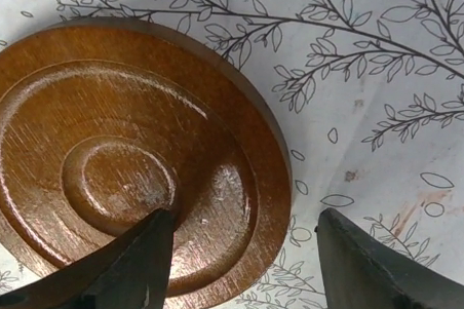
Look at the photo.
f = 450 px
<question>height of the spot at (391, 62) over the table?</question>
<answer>It's 0.0 centimetres up.</answer>
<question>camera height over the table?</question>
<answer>The camera is at 12.5 centimetres.</answer>
